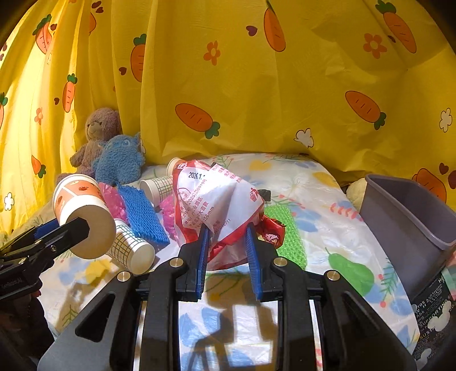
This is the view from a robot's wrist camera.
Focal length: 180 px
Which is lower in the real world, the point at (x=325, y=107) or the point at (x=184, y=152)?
The point at (x=184, y=152).

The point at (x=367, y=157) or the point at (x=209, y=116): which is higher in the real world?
The point at (x=209, y=116).

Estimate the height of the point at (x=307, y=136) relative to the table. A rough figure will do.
9 cm.

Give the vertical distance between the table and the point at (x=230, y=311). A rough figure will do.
0 cm.

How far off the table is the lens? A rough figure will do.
21 cm.

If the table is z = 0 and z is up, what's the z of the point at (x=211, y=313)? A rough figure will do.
0 cm.

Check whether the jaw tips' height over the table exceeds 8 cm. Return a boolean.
True.

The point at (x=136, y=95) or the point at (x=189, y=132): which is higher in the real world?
The point at (x=136, y=95).

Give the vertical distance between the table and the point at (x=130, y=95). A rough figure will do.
26 cm.

